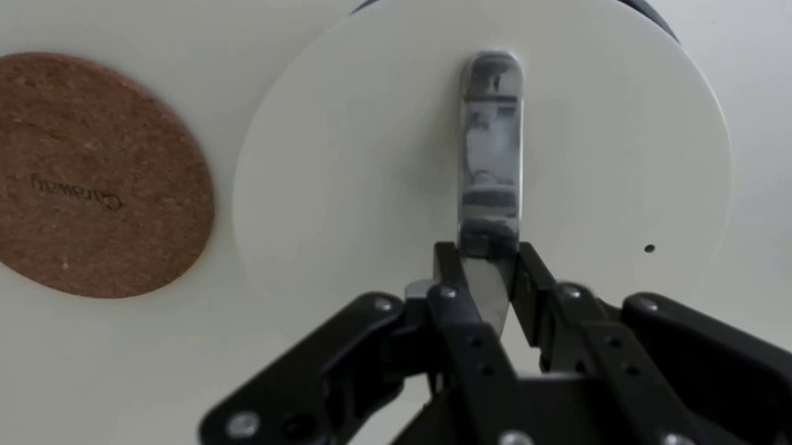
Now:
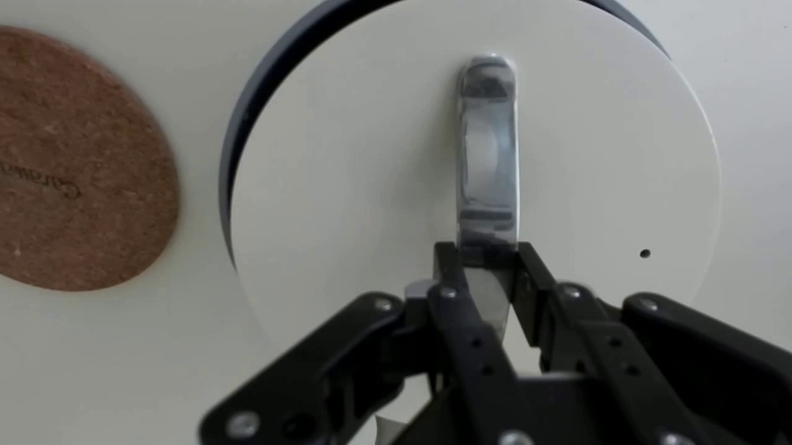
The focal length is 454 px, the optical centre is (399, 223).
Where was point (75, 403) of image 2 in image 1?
[126, 405]
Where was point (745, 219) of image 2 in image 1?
[742, 172]
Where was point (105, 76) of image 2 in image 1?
[139, 91]
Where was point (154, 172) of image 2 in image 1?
[190, 178]
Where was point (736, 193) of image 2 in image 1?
[732, 149]
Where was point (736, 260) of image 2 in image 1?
[736, 211]
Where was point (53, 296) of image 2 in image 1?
[100, 305]
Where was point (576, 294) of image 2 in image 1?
on the gripper
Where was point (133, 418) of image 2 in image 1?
[182, 414]
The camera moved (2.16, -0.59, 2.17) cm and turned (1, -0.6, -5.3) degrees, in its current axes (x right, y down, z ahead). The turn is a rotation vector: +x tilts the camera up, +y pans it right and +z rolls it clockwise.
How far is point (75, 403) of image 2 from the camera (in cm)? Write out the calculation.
Match in image 1: (126, 405)
Lens distortion: small
Without the rotation = (126, 405) rotated by (-1, 0.6, 5.3) degrees = (115, 387)
Parallax in x = 115 - 75 = 40 px
Pixels from centre = 115 - 399 = -284 px
Depth = (focal length × move right - pixels from centre × move ahead) / parallax = (454 × 2.16 - (-284) × 2.17) / 40 = (980.64 - (-616.28)) / 40 = 1596.92 / 40 = 39.9 cm
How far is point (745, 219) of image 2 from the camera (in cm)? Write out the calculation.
Match in image 1: (742, 172)
Lens distortion: small
Without the rotation = (742, 172) rotated by (-1, 0.6, 5.3) degrees = (752, 212)
Parallax in x = 752 - 745 = 7 px, too small to triangulate
Estimated depth ≈ 33.5 cm
